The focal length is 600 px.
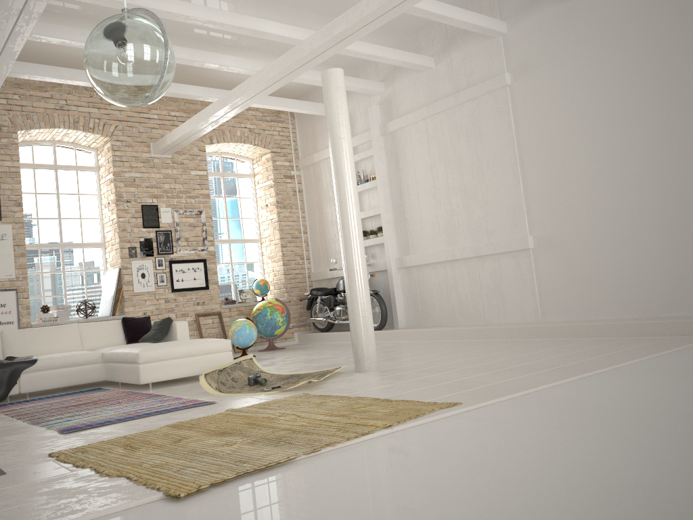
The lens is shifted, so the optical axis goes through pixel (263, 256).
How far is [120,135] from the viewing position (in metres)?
9.93

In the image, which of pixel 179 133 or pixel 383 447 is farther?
pixel 179 133

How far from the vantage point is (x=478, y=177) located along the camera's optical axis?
8.64 m

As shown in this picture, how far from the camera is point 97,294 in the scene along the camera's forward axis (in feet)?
33.1

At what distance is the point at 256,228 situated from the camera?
1204 cm

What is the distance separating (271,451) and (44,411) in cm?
320

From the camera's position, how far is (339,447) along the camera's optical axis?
10.2ft

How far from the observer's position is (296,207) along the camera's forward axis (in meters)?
11.8

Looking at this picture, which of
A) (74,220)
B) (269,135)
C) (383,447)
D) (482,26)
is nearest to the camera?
(383,447)

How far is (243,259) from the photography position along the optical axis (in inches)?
464

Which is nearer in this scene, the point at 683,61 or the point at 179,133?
the point at 683,61

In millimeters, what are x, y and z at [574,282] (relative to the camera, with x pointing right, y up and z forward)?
(3908, -324, 7585)

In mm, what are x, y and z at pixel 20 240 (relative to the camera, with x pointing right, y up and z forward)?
(-3553, 247, 8832)

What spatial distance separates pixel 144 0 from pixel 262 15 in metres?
2.35

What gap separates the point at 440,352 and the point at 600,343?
1.67 meters

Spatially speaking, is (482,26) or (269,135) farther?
(269,135)

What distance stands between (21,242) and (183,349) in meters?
3.70

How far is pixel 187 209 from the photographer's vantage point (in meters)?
10.4

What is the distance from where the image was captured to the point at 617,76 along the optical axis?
707 cm

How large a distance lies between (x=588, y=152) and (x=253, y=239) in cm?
626

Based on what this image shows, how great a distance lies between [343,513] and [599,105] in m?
6.89

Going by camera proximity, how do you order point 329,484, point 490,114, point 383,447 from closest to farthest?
point 329,484 → point 383,447 → point 490,114

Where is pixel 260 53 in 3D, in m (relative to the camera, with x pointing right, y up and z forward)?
(-0.05, 3.26, 9.68)
